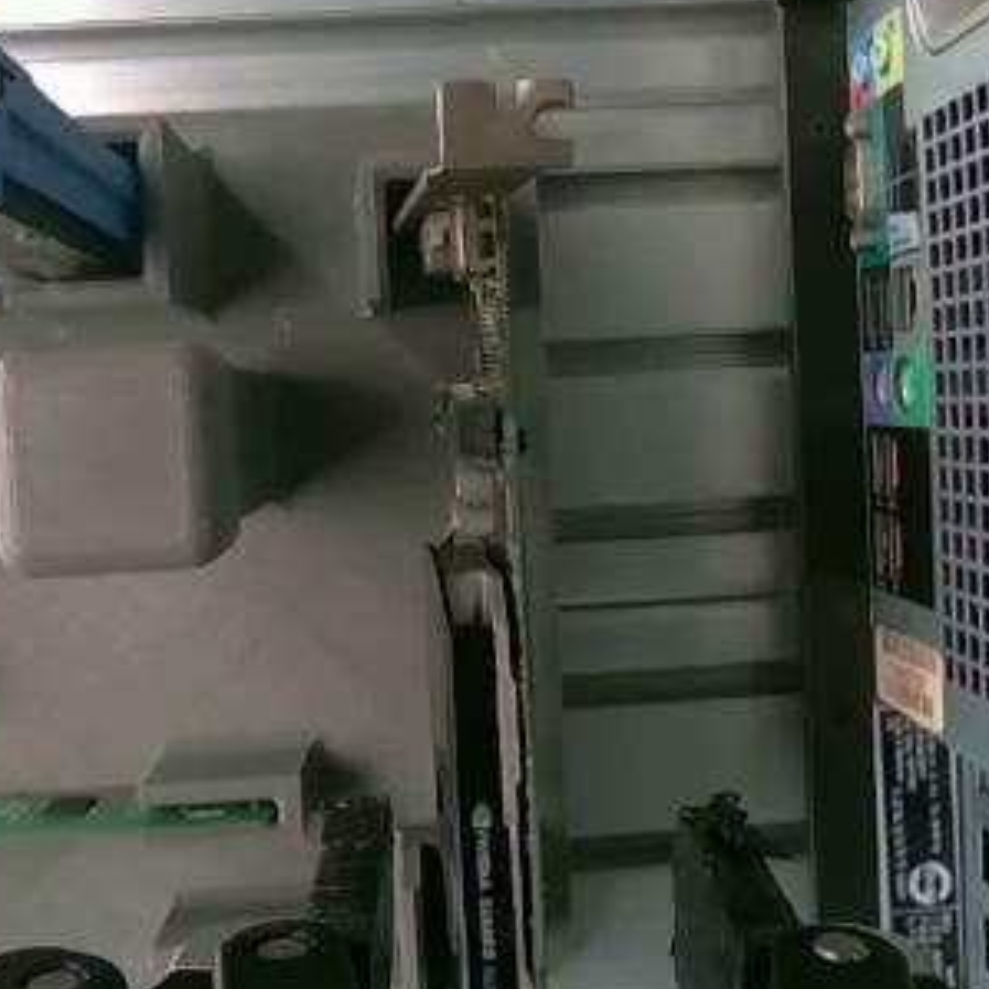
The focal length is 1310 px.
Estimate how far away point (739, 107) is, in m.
0.309
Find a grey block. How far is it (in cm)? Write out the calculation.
Location: (127, 461)
Endpoints: (121, 345), (133, 570)
Size in the image = √((133 - 121)² + (570 - 345)²) = 225 px
Physical size ≈ 2.8 cm
Depth = focal length × physical size / size in the image = 1310 × 2.8 / 225 = 16.3 cm
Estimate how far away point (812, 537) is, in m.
0.295
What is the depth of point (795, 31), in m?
0.291
